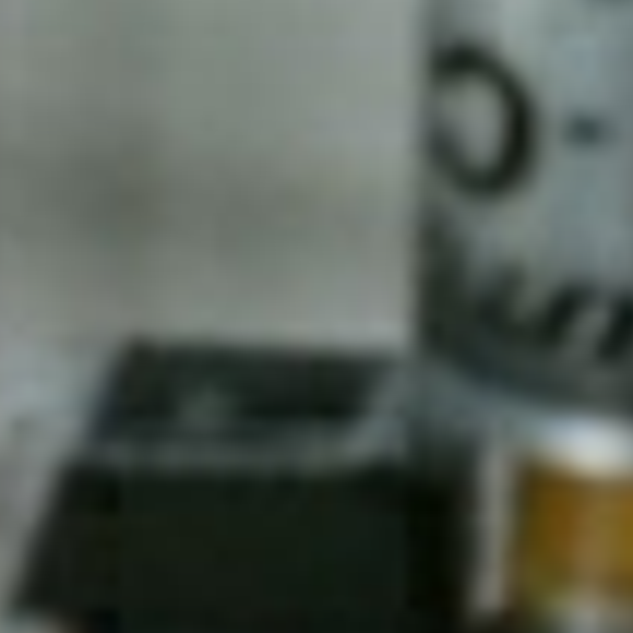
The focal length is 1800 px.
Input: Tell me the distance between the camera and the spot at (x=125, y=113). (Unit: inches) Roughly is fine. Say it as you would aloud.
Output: Four inches
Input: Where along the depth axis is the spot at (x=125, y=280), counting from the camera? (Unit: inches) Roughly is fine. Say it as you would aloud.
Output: Four inches
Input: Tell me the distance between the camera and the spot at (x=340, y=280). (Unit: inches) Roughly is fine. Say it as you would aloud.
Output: Four inches
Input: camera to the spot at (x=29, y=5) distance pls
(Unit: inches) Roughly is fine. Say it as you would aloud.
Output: Four inches
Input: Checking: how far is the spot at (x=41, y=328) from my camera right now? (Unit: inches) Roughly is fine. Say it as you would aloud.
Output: Four inches
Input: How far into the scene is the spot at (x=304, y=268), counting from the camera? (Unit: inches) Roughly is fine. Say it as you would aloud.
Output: Four inches
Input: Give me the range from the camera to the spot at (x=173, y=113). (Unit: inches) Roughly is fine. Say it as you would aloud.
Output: Four inches
